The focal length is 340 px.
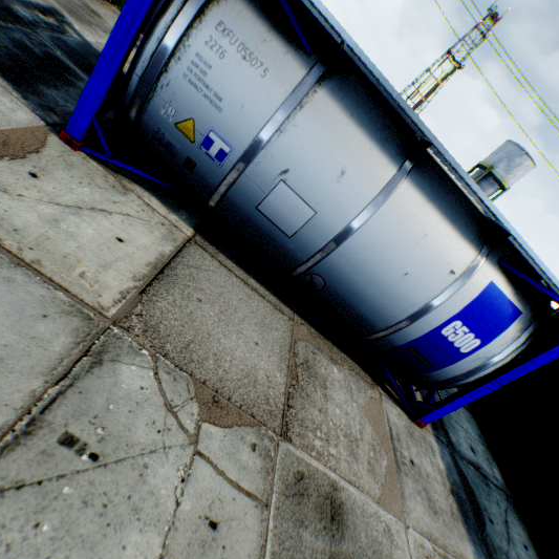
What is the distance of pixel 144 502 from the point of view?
219cm

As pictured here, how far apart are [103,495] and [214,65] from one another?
3.95 meters

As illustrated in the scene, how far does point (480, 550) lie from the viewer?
4.61m

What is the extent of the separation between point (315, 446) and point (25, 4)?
27.7 ft

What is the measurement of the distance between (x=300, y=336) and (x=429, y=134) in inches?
121

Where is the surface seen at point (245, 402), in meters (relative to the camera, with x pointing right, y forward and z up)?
(-0.34, 3.39, -1.25)

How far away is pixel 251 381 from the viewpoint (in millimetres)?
3640

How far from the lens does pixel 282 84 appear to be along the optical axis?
12.2ft

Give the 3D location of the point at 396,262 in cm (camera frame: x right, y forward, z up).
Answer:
(155, 443, 22)

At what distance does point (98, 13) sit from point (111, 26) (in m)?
0.44

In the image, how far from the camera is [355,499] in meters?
3.55

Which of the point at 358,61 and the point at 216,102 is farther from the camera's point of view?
the point at 358,61

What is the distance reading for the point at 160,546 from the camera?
2092 mm

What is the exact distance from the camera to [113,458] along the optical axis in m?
2.23

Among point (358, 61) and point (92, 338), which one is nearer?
point (92, 338)

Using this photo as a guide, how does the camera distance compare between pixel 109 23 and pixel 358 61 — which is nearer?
pixel 358 61

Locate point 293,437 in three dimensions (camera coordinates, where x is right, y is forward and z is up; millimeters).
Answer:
(144, 3519, -1673)

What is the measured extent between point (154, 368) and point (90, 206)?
202 centimetres

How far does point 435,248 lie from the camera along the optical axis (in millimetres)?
4373

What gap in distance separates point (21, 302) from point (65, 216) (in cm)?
118

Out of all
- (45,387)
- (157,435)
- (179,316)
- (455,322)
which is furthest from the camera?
(455,322)

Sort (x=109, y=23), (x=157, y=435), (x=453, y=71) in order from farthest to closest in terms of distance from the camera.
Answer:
1. (x=453, y=71)
2. (x=109, y=23)
3. (x=157, y=435)

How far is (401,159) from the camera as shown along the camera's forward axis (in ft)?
13.5
